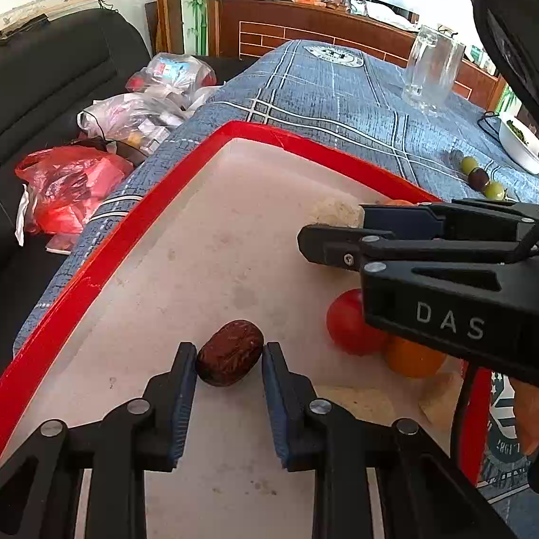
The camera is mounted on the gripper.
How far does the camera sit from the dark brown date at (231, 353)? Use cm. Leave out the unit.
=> 11.0
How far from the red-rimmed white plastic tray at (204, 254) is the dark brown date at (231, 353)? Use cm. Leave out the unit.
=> 6.5
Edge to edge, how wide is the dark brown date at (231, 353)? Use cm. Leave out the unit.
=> 2.0
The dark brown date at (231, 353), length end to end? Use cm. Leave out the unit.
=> 3.1
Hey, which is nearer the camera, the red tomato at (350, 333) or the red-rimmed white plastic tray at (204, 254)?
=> red tomato
